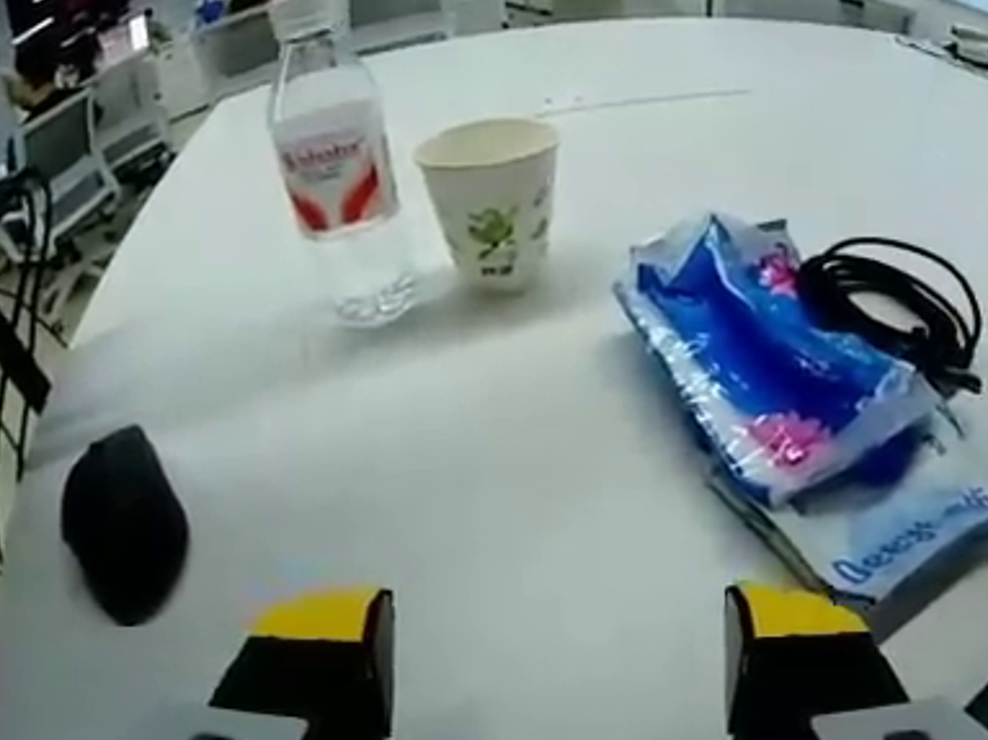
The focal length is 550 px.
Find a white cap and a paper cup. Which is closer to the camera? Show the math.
White cap: pixel (305, 11), depth: about 18.0 cm
Paper cup: pixel (488, 171), depth: about 24.1 cm
Depths: 18.0 < 24.1
Closer to the camera: white cap
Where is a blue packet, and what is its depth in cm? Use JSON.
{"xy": [793, 403], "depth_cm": 19.5}
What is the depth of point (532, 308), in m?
0.288
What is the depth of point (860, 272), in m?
0.286
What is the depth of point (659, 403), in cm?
23.5
